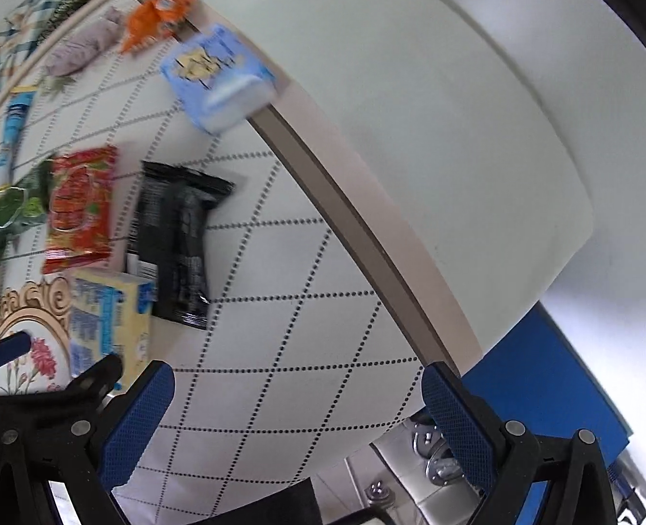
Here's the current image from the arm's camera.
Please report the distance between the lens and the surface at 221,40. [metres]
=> 0.182 metres
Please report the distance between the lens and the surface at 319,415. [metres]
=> 0.211 metres
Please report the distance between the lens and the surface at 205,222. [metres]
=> 0.207 metres
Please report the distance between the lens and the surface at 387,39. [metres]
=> 0.227 metres
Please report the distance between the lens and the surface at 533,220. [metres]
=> 0.235 metres
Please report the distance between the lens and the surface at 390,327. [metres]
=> 0.217 metres
